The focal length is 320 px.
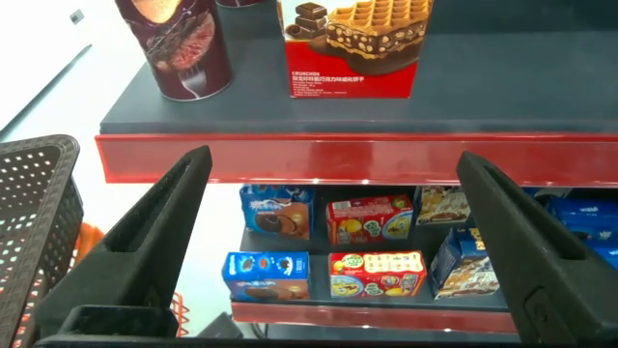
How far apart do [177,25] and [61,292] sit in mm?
204

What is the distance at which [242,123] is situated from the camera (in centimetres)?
23.9

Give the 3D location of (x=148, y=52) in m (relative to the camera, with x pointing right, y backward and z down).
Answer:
(-0.120, -0.233, -0.093)

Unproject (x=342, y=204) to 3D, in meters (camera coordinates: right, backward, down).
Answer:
(0.060, -0.578, 0.048)

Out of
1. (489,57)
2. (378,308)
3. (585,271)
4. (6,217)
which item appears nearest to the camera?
(585,271)

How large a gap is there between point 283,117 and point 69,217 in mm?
252

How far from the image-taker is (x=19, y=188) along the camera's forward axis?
0.333 m

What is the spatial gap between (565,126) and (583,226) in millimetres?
370

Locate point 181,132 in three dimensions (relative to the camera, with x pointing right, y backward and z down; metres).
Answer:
(-0.099, -0.243, -0.035)

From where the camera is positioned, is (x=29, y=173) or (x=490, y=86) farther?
(x=29, y=173)

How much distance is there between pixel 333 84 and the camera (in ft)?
0.803

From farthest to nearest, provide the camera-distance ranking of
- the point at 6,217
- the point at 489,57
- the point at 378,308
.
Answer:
the point at 378,308, the point at 6,217, the point at 489,57

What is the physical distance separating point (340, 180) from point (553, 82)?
19.2 cm

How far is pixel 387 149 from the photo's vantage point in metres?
0.234

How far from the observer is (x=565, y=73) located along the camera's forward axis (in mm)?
262

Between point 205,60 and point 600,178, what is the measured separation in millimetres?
309

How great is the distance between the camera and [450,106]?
0.792 feet

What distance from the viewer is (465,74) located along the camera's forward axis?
0.267m

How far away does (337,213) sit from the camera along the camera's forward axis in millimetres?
571

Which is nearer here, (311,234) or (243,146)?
(243,146)

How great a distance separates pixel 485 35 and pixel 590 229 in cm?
38.3

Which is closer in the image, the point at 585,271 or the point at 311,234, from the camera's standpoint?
the point at 585,271

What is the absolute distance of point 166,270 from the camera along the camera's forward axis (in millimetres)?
88
